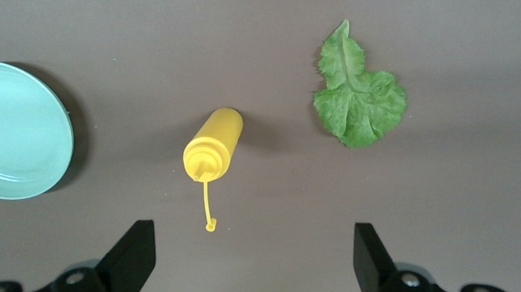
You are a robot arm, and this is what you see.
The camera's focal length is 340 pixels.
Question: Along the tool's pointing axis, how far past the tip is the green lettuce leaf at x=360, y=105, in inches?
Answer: 11.9 inches

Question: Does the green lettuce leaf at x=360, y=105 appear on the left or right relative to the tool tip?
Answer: right

